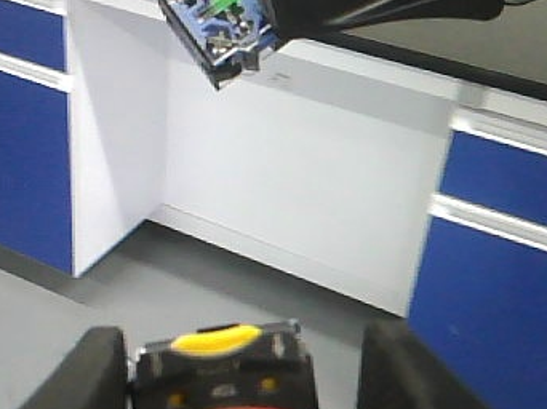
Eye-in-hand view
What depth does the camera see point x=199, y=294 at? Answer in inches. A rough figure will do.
67 in.
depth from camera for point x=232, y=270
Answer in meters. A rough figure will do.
1.77 m.
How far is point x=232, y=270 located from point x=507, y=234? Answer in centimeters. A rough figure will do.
75 cm.
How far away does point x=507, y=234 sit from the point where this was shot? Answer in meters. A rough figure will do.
1.17 m.
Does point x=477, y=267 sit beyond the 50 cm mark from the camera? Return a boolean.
True
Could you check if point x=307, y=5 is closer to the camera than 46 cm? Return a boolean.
True
